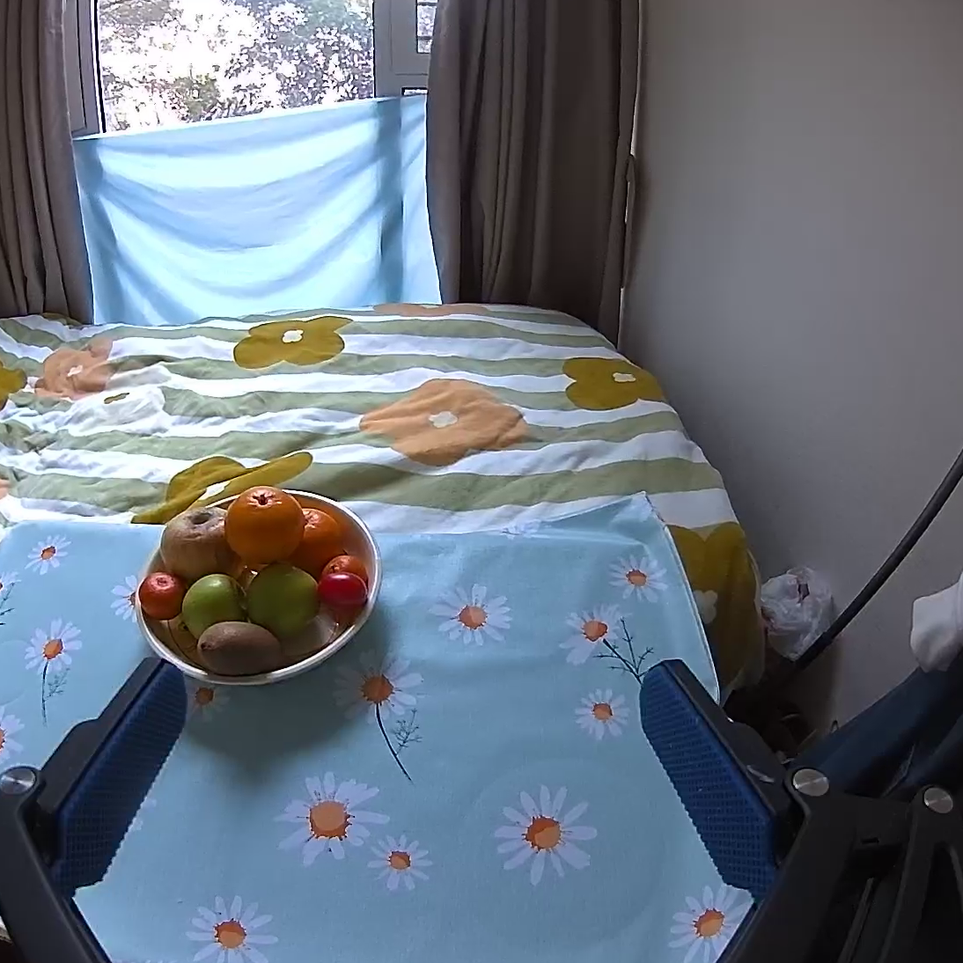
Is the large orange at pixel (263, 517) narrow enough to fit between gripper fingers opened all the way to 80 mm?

Yes

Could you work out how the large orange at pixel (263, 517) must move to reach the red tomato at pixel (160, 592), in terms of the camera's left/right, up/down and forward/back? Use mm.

Left 84 mm, down 57 mm, back 0 mm

